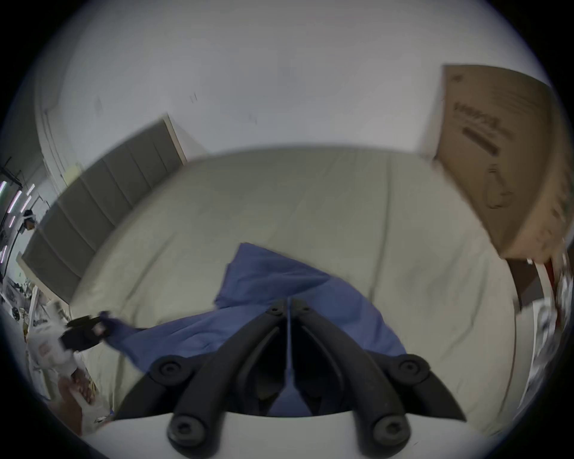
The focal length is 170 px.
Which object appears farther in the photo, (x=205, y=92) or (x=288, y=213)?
(x=205, y=92)

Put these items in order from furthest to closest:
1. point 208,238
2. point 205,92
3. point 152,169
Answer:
1. point 152,169
2. point 205,92
3. point 208,238

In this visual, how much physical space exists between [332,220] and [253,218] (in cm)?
17.7

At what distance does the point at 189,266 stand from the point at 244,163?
1.509 ft

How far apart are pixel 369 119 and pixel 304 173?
1.454ft

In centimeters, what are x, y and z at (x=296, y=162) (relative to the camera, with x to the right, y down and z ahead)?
(3.4, -23.5, 56.0)

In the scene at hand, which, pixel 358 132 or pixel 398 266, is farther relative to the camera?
pixel 358 132

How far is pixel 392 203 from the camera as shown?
35.8 cm

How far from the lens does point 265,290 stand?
25.4 centimetres

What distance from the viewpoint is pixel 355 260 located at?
0.276 meters

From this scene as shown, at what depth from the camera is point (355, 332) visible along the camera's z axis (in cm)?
18.6

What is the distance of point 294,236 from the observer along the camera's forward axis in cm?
33.3

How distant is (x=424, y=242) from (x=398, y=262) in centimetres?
8.9

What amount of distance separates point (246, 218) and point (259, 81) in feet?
2.204

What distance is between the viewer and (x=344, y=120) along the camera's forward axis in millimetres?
623

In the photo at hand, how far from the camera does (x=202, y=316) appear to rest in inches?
9.24

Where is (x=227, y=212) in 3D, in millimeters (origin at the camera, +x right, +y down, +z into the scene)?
(-151, -43, 416)

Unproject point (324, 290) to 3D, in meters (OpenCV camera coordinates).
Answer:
(0.056, 0.090, 0.237)

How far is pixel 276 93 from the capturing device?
60.4 centimetres

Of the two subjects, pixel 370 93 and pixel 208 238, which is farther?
pixel 370 93

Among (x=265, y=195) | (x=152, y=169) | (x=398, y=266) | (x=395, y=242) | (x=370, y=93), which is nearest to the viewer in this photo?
(x=398, y=266)

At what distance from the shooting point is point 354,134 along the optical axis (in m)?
0.658

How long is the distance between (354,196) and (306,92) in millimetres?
547
